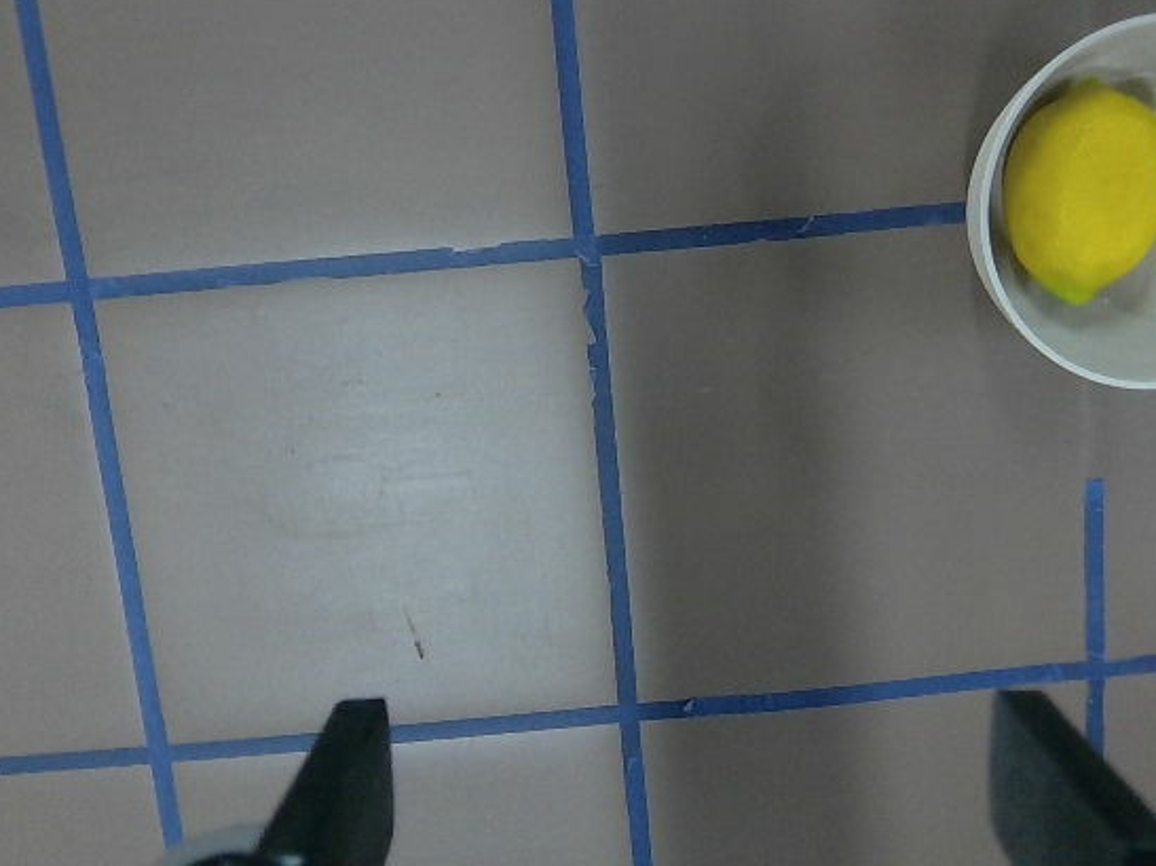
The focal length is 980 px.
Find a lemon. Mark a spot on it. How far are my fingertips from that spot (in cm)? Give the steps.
Where the fingertips would meet: pixel (684, 714), depth: about 16.0 cm
Lemon: pixel (1089, 163), depth: about 40.5 cm
Forward = object depth - fingertip depth = 40.5 - 16.0 = 24.5 cm
Right of the fingertips: about 18.6 cm
Down from the fingertips: about -14.0 cm
Straight-line distance = sqrt(forward^2 + right^2 + down^2) = sqrt(24.5^2 + 18.6^2 + (-14.0)^2) = 33.8 cm
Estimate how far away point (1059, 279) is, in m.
0.425
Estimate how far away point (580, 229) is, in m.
0.461
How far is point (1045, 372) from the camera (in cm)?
47.8
